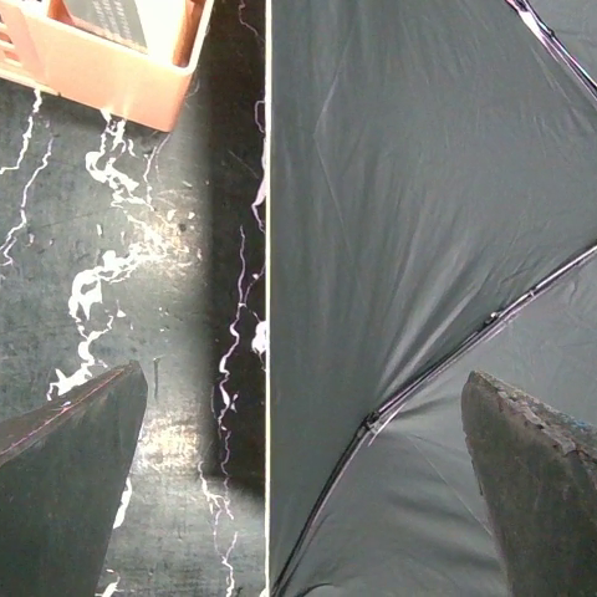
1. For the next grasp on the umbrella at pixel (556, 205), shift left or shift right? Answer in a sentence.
To line up with the umbrella at pixel (556, 205), the gripper must shift right.
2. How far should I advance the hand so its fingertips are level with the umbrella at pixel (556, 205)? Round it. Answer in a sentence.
The remaining forward travel before the fingers are even with the umbrella at pixel (556, 205) is 9 in.
